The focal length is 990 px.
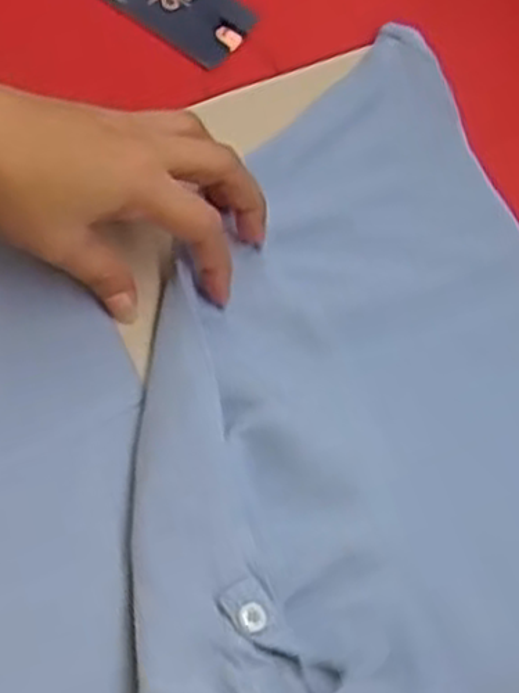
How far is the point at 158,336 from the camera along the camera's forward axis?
433mm

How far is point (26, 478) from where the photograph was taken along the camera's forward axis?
0.405 m

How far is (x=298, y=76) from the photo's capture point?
0.507m

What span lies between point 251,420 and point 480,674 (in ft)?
0.436

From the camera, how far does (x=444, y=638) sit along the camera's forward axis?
420 mm

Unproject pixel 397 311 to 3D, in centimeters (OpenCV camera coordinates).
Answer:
(6.2, -1.7, 46.3)

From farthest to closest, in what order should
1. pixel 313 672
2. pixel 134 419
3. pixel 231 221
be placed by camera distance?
pixel 231 221
pixel 134 419
pixel 313 672

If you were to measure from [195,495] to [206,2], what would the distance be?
267 mm

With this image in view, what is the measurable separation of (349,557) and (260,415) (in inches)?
2.61

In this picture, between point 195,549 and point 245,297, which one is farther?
point 245,297

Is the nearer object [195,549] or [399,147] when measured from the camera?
[195,549]

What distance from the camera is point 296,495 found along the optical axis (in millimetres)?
418

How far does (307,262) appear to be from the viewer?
0.462 metres

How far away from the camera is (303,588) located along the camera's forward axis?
40.7 cm

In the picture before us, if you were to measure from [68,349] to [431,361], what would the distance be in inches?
6.34

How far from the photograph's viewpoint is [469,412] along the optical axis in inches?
17.90

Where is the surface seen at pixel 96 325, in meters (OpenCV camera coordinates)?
(-0.073, -0.010, 0.439)

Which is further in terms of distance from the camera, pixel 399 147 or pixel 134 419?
pixel 399 147

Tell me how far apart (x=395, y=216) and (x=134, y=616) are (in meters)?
0.221

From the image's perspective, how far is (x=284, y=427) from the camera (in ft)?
1.394

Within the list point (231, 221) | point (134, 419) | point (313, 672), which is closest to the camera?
point (313, 672)

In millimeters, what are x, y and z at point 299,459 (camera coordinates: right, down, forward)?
(16, 46, 422)

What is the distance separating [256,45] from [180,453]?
0.227 metres
